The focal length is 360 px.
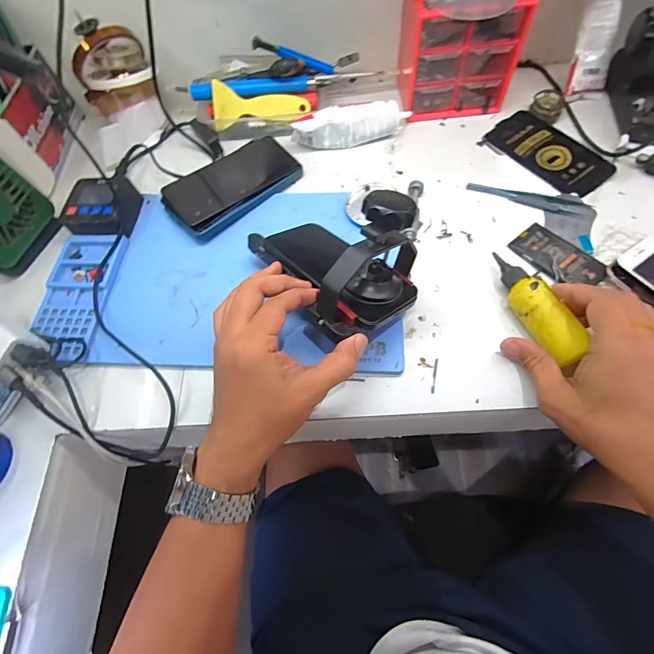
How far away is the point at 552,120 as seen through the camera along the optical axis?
0.44m

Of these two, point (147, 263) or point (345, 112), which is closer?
point (147, 263)

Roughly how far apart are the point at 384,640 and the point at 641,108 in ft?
2.18

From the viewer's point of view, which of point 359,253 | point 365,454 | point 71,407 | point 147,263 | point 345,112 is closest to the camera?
point 359,253

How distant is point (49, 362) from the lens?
0.33 meters

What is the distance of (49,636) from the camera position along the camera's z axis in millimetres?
309

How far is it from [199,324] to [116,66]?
1.162ft

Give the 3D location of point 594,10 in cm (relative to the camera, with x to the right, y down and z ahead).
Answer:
(31.3, -37.0, 41.5)

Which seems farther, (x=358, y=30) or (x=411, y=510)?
(x=411, y=510)

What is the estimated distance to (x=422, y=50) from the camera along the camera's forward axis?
41.3cm

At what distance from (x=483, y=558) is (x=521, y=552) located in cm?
5.1

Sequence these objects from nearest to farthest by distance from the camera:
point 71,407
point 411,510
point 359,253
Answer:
point 359,253
point 71,407
point 411,510

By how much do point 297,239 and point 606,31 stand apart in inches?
17.38

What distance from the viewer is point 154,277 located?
15.38 inches

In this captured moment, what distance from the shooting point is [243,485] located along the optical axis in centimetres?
26.4

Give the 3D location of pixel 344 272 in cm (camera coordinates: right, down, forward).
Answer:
(1.3, -4.1, 26.8)

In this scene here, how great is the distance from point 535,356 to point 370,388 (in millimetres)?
142

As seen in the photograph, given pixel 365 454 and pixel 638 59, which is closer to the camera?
pixel 638 59

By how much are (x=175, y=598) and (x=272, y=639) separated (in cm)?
18.7

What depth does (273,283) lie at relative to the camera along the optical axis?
11.41 inches

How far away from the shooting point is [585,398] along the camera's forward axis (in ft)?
0.84

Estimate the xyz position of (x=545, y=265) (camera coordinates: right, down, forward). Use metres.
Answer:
(0.219, -0.062, 0.357)

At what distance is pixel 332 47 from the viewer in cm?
46.4
